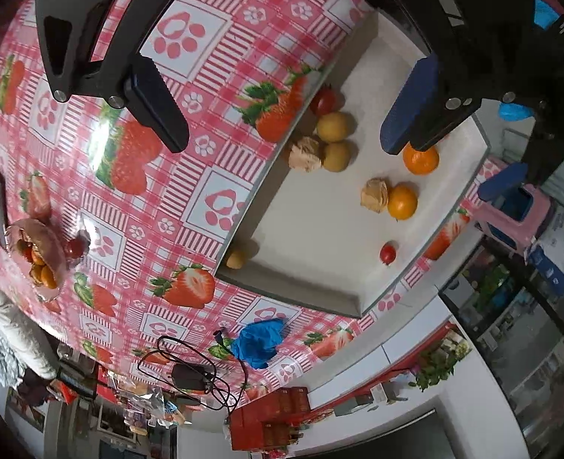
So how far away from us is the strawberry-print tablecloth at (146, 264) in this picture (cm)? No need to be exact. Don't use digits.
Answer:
Twenty-four centimetres.
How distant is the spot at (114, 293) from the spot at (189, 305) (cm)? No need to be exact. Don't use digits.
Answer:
Twelve centimetres.
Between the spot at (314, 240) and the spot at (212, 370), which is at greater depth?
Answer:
The spot at (212, 370).
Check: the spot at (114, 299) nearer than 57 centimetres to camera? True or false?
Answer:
True.
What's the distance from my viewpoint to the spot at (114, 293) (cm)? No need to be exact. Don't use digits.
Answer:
Twenty-six centimetres.
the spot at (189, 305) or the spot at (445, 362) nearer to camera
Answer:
The spot at (189, 305).
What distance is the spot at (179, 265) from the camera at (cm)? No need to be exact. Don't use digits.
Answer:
Twenty-five centimetres.
